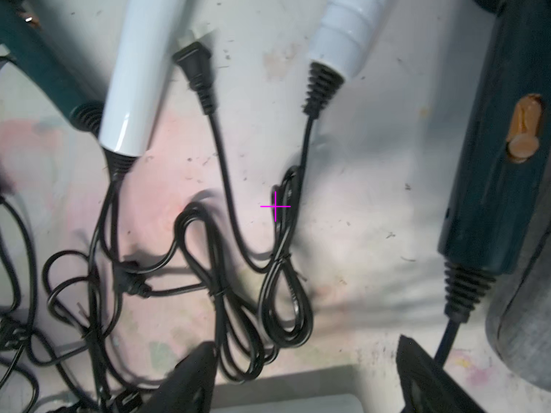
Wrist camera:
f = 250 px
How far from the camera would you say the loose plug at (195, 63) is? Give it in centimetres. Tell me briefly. Close to 19.5 cm.
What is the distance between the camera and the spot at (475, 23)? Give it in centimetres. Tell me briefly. It's roughly 13.7 cm from the lens.
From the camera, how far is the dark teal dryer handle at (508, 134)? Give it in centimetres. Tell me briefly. I'd say 9.6 cm.
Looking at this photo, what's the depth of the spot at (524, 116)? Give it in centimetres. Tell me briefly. Its depth is about 9.4 cm.
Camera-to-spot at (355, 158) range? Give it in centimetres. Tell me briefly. Roughly 16.6 cm from the viewpoint.
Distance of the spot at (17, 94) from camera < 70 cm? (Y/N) Y.
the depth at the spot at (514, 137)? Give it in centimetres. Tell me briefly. About 9.4 cm from the camera.
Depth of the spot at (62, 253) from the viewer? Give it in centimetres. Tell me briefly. The depth is 27.6 cm.
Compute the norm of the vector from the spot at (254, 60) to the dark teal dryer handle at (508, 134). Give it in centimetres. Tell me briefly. It comes to 16.9 cm.
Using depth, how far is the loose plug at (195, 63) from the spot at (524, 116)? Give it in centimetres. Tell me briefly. The distance is about 20.4 cm.
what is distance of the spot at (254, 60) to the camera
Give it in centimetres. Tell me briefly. I'd say 19.3 cm.
